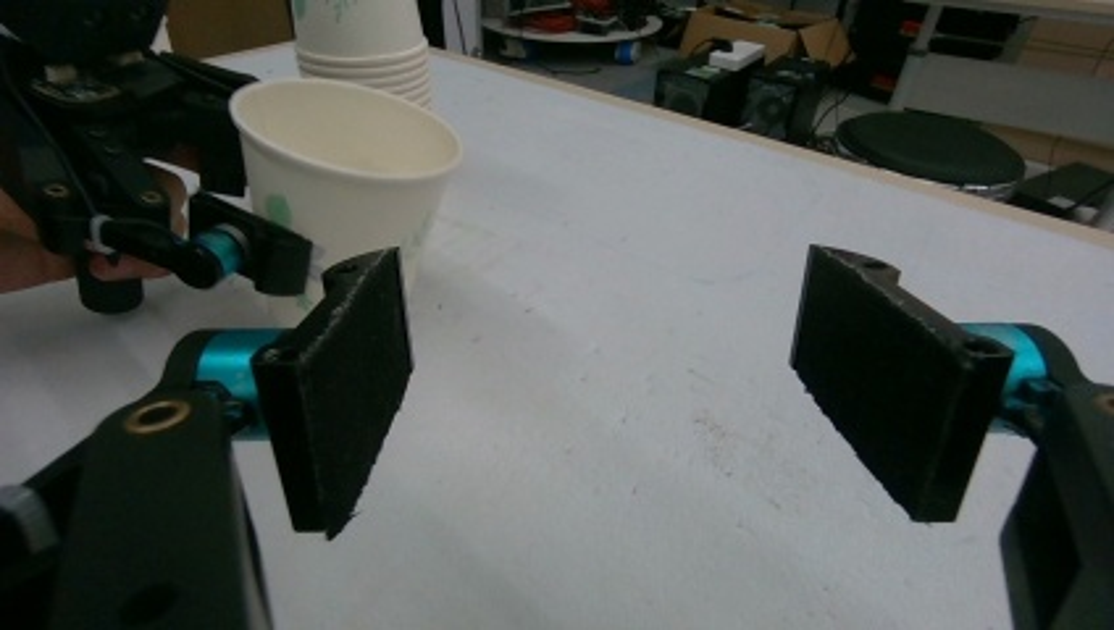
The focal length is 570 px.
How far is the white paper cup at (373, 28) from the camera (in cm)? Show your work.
Physical span ≈ 6.4 cm
Endpoints: (295, 28), (421, 28)
Span in the image = 421 - 295 = 126 px
Depth = focal length × physical span / span in the image = 570 × 6.4 / 126 = 29.0 cm
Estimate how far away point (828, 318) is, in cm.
10.1
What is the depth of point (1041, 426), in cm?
7.3
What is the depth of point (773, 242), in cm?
34.1
